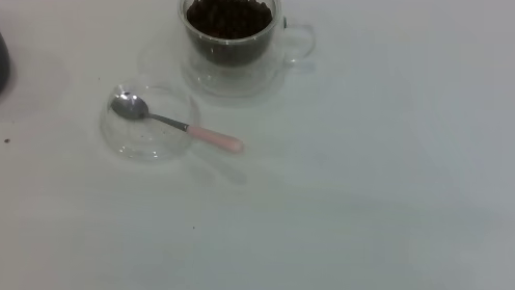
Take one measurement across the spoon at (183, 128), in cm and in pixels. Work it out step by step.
Physical size ≈ 12.8 cm
Opposite edges: (113, 100), (241, 151)
Size in the image = √((241 − 113)² + (151 − 100)²) = 138 px
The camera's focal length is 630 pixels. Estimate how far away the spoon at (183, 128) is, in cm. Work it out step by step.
Distance from the camera = focal length × physical size ÷ size in the image = 630 × 12.8 ÷ 138 = 58.4 cm
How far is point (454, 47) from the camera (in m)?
0.636
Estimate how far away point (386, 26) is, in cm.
64.4
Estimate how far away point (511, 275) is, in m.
0.516
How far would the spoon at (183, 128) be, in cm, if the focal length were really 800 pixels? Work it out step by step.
Distance from the camera = focal length × physical size ÷ size in the image = 800 × 12.8 ÷ 138 = 74.2 cm
